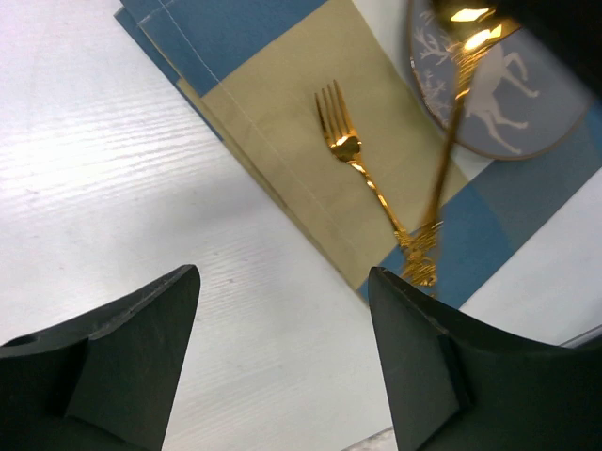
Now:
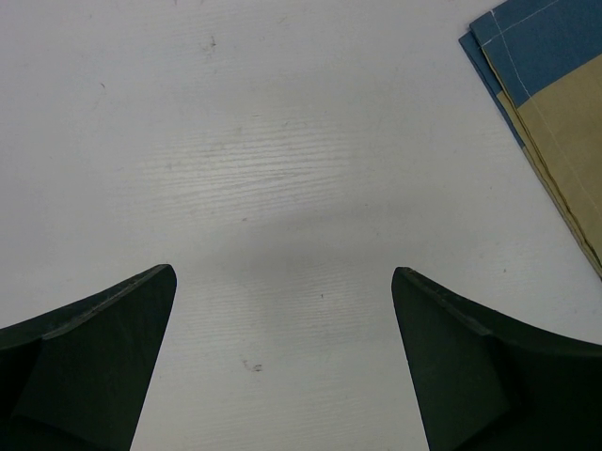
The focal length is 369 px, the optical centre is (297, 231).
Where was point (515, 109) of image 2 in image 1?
[200, 99]
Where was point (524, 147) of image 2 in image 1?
[223, 140]
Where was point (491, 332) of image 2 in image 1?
on the gripper
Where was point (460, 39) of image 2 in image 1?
[115, 15]
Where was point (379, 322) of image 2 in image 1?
hidden
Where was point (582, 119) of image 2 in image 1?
[284, 103]
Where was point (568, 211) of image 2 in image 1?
[287, 206]
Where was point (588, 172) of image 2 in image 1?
[300, 161]
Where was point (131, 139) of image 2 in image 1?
out of view
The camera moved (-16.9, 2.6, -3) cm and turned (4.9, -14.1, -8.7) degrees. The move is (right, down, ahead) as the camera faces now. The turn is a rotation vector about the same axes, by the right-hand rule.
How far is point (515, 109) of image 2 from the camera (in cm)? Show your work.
Same point in image 1: (200, 99)
Lens distortion: small
Without the rotation = (200, 99) rotated by (-4.9, 14.1, 8.7) degrees = (311, 131)
Disparity in x = 311 − 515 = -204 px
Pixels from centre = 311 − 297 = 14 px
Depth = (focal length × move right − pixels from centre × move ahead) / disparity = (369 × (-16.9) − 14 × (-3)) / (-204) = (-6236.1 − (-42)) / (-204) = -6194.1 / (-204) = 30.4 cm
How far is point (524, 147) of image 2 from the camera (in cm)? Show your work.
Same point in image 1: (223, 140)
Lens distortion: small
Without the rotation = (223, 140) rotated by (-4.9, 14.1, 8.7) degrees = (327, 171)
Disparity in x = 327 − 524 = -197 px
Pixels from centre = 327 − 297 = 30 px
Depth = (focal length × move right − pixels from centre × move ahead) / disparity = (369 × (-16.9) − 30 × (-3)) / (-197) = (-6236.1 − (-90)) / (-197) = -6146.1 / (-197) = 31.2 cm
